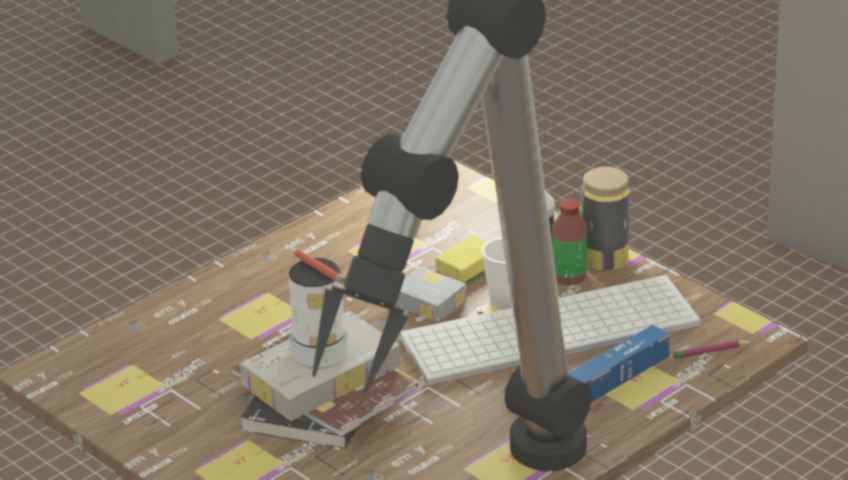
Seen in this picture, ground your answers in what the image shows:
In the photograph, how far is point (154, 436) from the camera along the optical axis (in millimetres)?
3544

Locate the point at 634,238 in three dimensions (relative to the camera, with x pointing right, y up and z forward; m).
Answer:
(0.439, 0.003, 5.173)

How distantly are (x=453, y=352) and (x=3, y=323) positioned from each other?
1.573 meters

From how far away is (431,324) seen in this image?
3.763 meters

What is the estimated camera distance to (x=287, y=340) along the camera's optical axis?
361.0 cm

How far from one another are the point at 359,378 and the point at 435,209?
1.902 feet

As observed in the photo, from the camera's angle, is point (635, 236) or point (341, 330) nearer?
point (341, 330)

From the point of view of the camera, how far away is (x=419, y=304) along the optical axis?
3.774 meters

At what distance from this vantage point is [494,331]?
3713mm

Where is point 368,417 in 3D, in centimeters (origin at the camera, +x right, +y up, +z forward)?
(-7.9, -25.3, 352.9)

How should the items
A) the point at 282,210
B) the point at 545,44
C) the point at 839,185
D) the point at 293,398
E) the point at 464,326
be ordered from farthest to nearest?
the point at 545,44 > the point at 282,210 > the point at 839,185 > the point at 464,326 > the point at 293,398

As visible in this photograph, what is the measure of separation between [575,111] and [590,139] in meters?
0.130

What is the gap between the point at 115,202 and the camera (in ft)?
17.559

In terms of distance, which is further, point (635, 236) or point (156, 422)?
point (635, 236)

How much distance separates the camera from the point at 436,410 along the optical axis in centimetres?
357.8

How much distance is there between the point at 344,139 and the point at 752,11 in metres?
1.130

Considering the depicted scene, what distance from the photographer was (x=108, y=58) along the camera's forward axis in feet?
19.380
